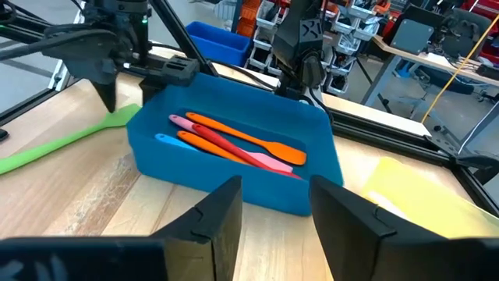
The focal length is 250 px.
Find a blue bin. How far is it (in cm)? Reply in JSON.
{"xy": [277, 119], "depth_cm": 43.9}
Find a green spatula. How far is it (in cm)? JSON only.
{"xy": [117, 119], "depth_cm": 37.0}
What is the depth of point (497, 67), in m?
1.977
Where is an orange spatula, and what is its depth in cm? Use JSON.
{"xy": [283, 151], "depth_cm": 40.2}
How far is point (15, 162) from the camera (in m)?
0.272
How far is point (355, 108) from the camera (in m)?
0.607
